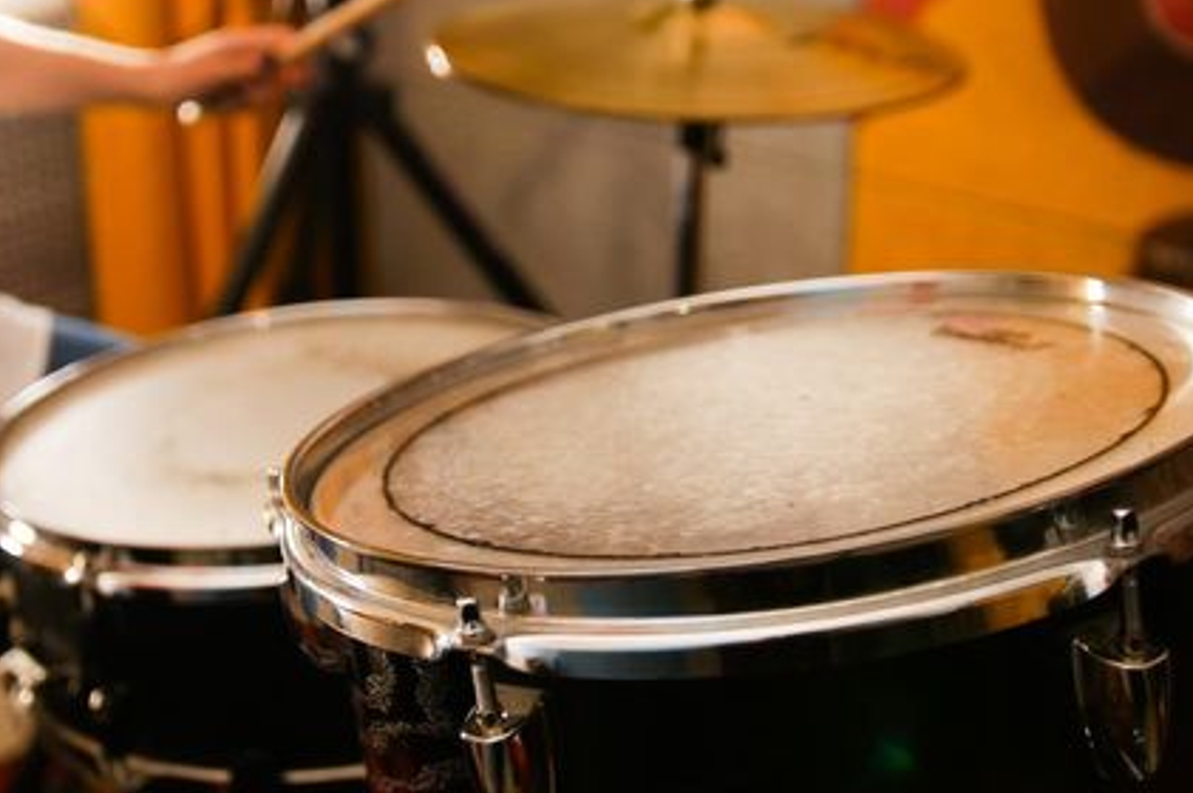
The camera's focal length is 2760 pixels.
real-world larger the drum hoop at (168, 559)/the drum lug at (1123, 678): The drum hoop
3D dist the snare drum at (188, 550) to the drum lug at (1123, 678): 2 feet
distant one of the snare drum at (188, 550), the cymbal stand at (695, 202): The cymbal stand
